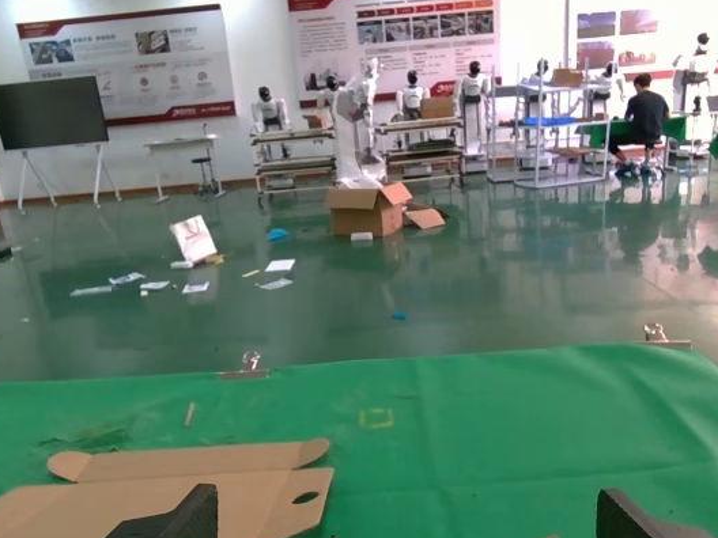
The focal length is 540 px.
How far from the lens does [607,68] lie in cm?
653.1

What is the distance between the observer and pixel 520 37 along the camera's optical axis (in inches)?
269.04

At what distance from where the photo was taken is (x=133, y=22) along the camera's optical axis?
6727 mm

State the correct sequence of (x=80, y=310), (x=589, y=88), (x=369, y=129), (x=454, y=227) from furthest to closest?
(x=589, y=88) > (x=369, y=129) > (x=454, y=227) > (x=80, y=310)

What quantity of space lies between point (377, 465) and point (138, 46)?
7493 millimetres

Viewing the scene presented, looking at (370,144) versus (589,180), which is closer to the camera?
(370,144)

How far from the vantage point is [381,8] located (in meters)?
7.013

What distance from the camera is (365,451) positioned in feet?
1.869

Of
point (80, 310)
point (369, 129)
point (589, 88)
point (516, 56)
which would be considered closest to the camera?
point (80, 310)

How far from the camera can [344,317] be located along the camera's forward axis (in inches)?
119.59

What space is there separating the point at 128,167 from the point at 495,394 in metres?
7.452

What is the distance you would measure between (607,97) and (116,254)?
18.813ft

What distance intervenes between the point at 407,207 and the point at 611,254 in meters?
1.777

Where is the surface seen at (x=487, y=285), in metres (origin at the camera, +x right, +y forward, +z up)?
(0.819, 3.377, -0.109)

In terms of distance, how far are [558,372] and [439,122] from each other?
6.307 m

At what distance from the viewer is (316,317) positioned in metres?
3.064

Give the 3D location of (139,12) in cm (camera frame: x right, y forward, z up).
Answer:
(-274.8, 671.8, 321.0)

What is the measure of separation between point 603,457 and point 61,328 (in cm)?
328.8

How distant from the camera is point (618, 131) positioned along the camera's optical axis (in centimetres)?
587.5

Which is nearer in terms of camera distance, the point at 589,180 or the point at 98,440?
the point at 98,440

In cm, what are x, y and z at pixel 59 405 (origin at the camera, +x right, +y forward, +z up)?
(-40.6, 72.6, -18.5)

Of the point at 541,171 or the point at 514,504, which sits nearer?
the point at 514,504

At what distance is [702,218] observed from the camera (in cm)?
462.8
